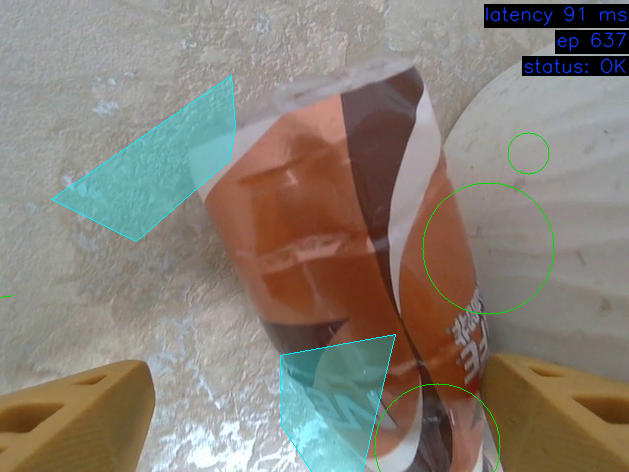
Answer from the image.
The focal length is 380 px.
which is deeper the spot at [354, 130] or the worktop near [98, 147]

worktop near [98, 147]

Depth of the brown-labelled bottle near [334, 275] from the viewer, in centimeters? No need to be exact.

8

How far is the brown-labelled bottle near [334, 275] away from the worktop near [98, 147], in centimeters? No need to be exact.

8

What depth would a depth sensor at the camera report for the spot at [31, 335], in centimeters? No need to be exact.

10

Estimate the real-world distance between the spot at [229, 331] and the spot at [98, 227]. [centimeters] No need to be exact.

5

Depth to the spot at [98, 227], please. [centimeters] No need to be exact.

11

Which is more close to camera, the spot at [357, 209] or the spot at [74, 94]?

spot at [357, 209]

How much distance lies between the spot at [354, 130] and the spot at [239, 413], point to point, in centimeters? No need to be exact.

10

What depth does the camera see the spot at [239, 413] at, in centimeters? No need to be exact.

12

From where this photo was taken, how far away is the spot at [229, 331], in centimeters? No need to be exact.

12

